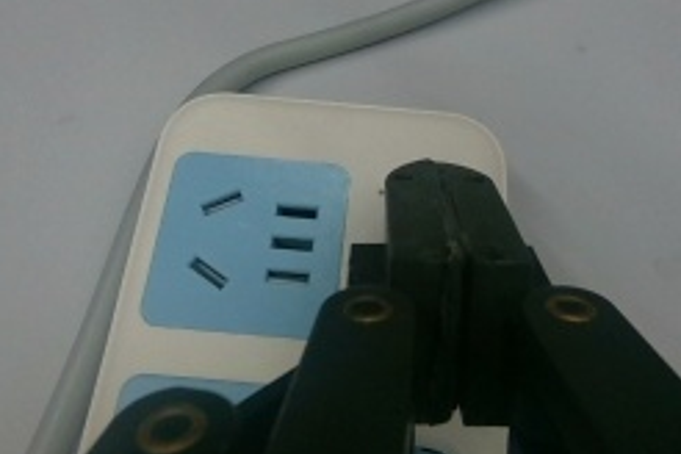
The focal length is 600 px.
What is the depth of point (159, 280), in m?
0.105
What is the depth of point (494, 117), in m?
0.154
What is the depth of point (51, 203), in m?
0.141
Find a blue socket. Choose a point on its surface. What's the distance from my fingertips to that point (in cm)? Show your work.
Where the fingertips would meet: pixel (428, 214), depth ≈ 11.2 cm
Blue socket: pixel (244, 244), depth ≈ 10.9 cm
Forward = object depth - fingertip depth = 10.9 - 11.2 = -0.3 cm
Right of the fingertips ≈ -3.3 cm
Down from the fingertips ≈ 0.5 cm
Distance = √(forward² + right² + down²) = √((-0.3)² + (-3.3)² + 0.5²) = 3.4 cm
